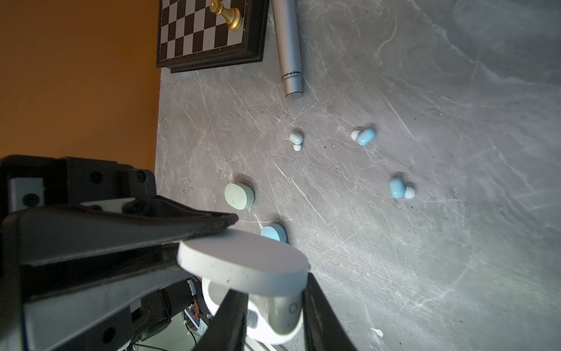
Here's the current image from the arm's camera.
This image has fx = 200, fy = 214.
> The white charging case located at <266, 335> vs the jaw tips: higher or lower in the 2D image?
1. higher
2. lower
2
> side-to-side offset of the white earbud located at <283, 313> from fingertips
Right: 0.006 metres.
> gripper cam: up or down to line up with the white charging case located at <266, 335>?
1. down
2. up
1
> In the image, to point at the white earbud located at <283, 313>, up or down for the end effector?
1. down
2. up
1
